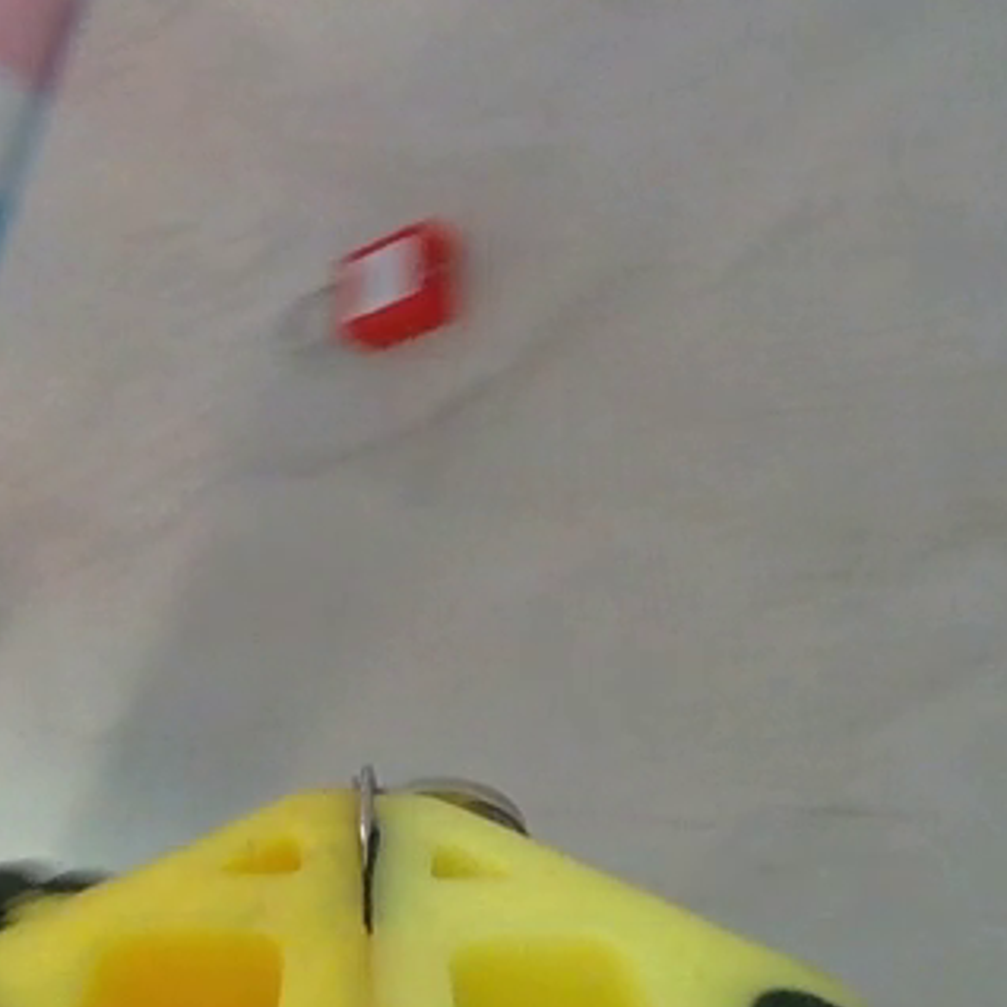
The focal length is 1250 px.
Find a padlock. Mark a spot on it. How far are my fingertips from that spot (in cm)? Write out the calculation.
Where the fingertips would meet: pixel (366, 863), depth ≈ 9.3 cm
Padlock: pixel (394, 286), depth ≈ 48.4 cm
Ahead = object depth − fingertip depth = 48.4 − 9.3 = 39.1 cm
Right of the fingertips ≈ 1.7 cm
Down from the fingertips ≈ -7.7 cm
Total distance = √(ahead² + right² + down²) = √(39.1² + 1.7² + (-7.7)²) = 39.9 cm
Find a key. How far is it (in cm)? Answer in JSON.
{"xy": [368, 809], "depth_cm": 8.7}
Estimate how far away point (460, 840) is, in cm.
8.2
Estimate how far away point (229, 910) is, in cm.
7.3
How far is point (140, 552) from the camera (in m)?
0.584
